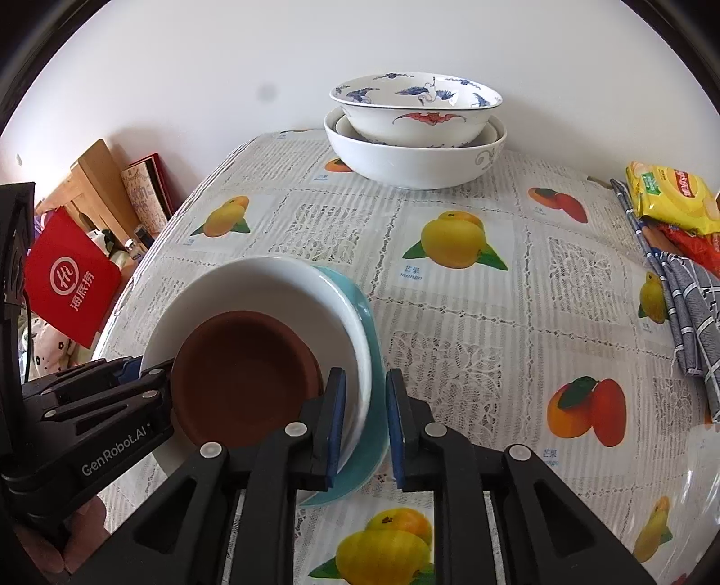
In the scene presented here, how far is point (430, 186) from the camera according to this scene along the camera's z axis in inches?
9.36

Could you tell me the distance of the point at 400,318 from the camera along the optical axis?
19.3 cm

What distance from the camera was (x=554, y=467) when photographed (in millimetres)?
127

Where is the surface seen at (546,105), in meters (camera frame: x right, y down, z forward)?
(0.255, -0.283, 0.249)

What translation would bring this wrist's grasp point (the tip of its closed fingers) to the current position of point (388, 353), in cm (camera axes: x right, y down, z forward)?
(1.4, -0.6, 5.1)

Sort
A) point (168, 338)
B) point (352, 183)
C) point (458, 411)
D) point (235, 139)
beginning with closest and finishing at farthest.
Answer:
1. point (168, 338)
2. point (458, 411)
3. point (352, 183)
4. point (235, 139)

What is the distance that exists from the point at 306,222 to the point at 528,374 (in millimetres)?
229

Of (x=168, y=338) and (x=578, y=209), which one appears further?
(x=578, y=209)

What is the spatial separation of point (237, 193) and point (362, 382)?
305 mm

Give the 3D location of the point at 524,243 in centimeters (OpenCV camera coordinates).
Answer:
(14.3, -5.7, 21.6)

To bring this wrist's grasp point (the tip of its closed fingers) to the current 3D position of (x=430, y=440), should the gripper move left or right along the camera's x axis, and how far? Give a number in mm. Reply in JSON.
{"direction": "right", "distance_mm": 18}

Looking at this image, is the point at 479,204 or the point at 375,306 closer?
the point at 375,306

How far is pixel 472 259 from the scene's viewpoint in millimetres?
213

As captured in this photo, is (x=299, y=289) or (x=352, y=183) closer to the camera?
(x=299, y=289)

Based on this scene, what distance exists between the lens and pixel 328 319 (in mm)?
123

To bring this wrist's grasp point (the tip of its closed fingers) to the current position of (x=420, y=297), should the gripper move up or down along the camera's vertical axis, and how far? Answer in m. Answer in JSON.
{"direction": "up", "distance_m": 0.044}

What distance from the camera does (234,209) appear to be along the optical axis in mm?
280

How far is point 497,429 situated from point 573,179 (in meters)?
0.360

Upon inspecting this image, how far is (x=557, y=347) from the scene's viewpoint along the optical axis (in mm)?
169

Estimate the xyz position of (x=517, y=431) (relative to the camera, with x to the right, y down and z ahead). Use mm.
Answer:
(96, 79, 144)

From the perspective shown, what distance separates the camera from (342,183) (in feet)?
0.924

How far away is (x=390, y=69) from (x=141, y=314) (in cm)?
43.0

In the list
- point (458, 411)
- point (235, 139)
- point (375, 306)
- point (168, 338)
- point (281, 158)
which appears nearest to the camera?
point (168, 338)

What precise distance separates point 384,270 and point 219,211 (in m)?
0.218

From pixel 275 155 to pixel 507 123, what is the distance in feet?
1.120

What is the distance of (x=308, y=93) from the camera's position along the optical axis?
32.9 cm

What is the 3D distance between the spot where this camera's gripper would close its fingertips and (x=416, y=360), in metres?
0.057
